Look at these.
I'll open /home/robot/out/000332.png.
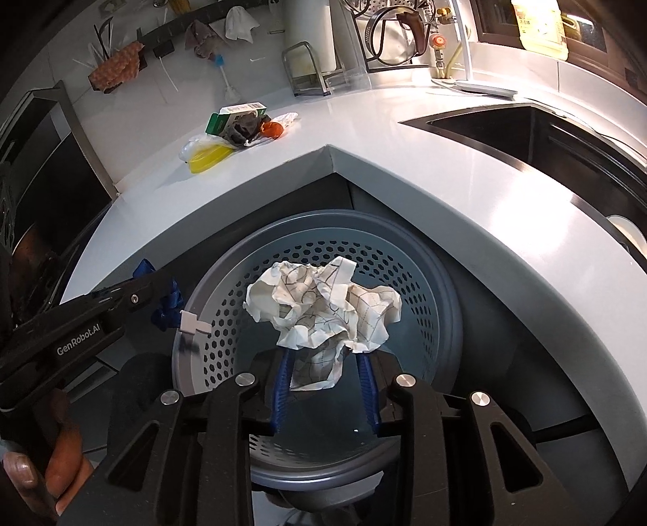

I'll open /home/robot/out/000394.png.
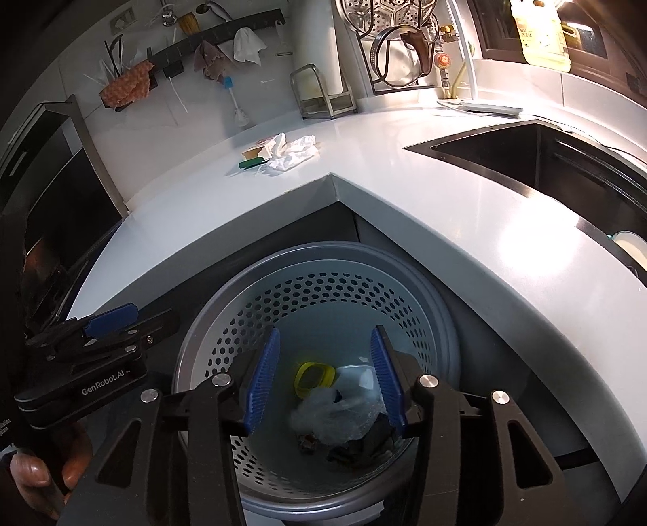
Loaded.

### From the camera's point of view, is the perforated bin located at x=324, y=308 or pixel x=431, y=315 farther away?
The perforated bin located at x=324, y=308, it's more distant.

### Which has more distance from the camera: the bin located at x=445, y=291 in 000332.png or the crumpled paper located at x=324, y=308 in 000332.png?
The bin is deeper.

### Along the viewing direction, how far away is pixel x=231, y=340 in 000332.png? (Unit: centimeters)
The camera is 29.3 cm from pixel x=231, y=340 in 000332.png.

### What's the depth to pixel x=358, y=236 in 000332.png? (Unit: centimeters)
Close to 26.7 cm.

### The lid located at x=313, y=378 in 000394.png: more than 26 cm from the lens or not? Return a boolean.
True

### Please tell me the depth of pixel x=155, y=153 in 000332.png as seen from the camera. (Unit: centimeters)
Somewhere near 57.7 cm.

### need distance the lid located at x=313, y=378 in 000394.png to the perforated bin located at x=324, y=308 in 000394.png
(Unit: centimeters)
~14.1 cm

